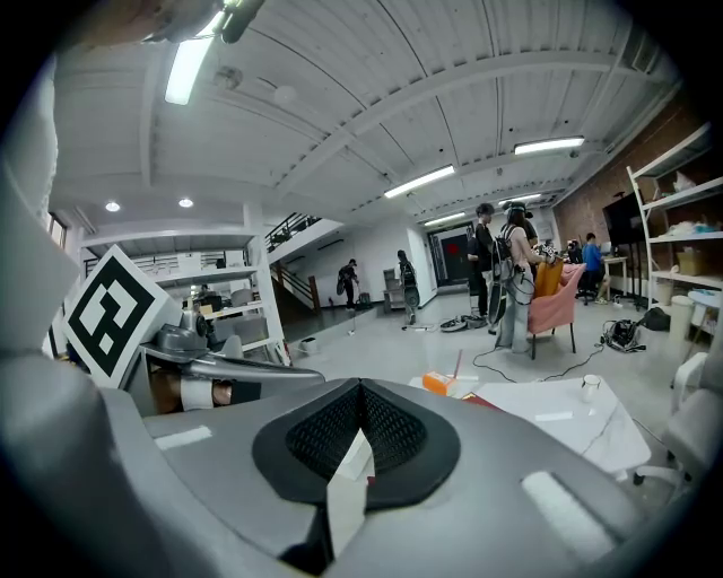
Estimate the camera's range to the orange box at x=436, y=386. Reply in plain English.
Approximately 0.71 meters.
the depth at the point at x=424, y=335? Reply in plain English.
It's about 2.64 meters away.
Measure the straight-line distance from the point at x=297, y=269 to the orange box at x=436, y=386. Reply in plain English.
7.02 meters
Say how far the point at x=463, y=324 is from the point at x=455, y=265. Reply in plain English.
I'd say 4.35 meters.
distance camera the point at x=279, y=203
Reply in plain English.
It's about 2.57 meters away.
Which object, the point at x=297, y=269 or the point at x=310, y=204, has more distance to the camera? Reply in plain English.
Looks like the point at x=297, y=269.
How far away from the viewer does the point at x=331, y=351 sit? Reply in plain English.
I'd say 2.73 meters.
